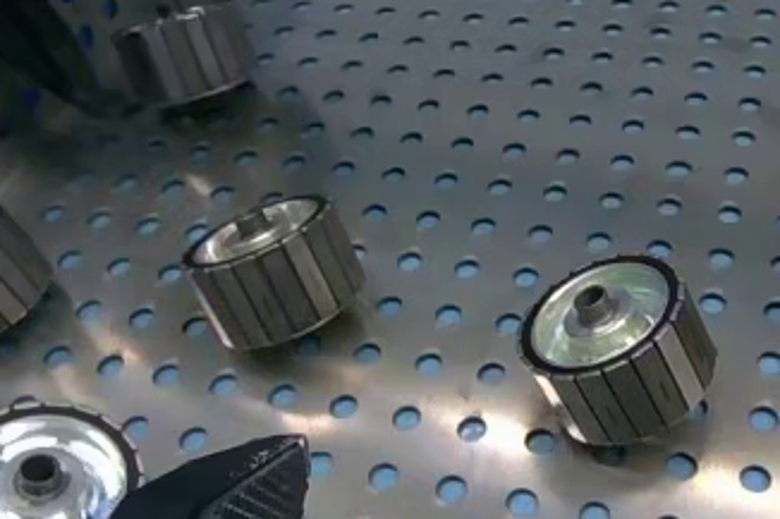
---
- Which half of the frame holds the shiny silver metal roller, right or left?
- left
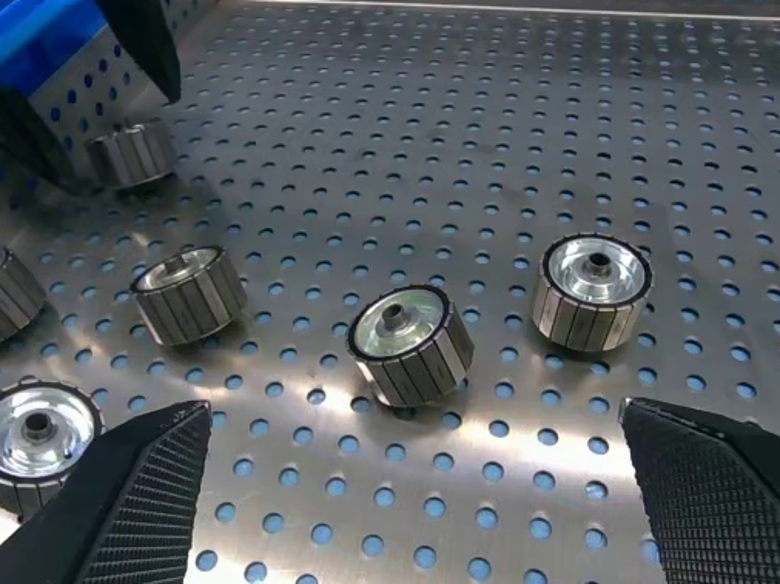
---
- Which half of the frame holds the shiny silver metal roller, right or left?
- left
